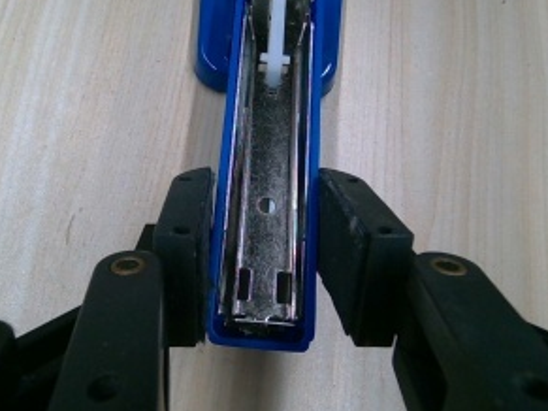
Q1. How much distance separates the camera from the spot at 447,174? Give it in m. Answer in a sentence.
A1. The depth is 0.150 m.

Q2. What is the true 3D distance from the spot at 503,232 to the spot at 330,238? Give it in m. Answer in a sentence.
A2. It's about 0.089 m.

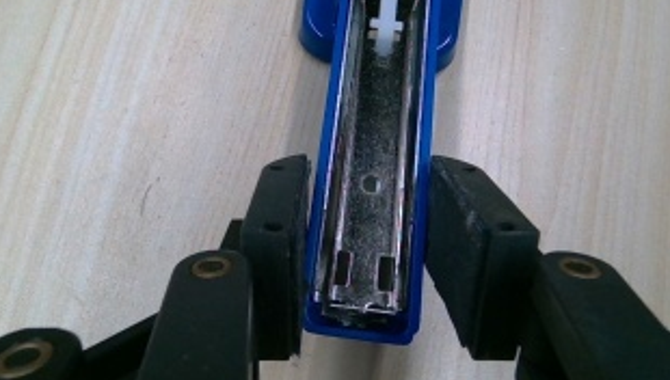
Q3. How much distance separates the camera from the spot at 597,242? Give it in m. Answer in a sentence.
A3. The depth is 0.137 m.

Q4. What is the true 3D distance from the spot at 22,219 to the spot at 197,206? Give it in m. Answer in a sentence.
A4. It's about 0.049 m.

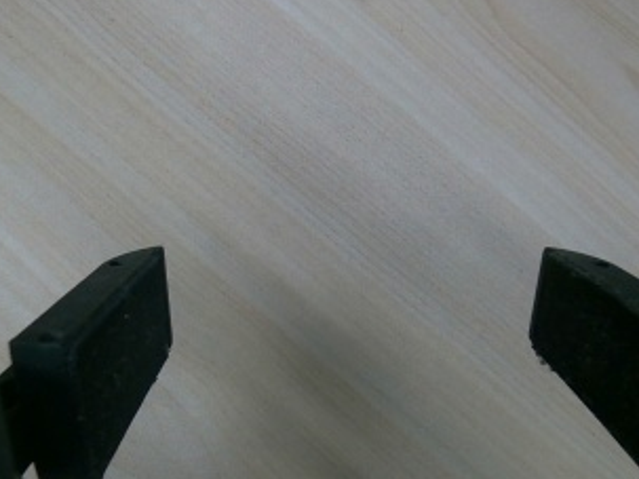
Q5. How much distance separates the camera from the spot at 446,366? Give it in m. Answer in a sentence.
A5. The depth is 0.146 m.

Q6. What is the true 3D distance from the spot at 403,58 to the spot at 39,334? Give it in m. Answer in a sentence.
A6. It's about 0.140 m.

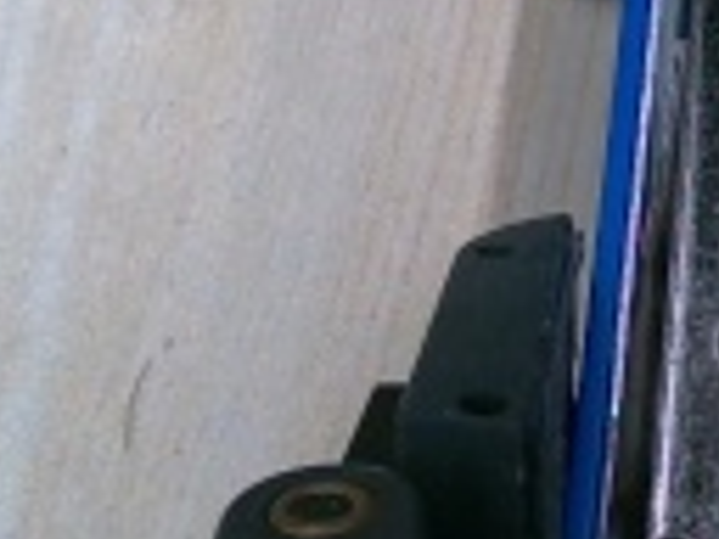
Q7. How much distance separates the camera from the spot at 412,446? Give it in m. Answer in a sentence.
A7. The depth is 0.076 m.

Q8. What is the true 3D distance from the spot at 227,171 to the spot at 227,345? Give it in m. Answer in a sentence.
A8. It's about 0.020 m.

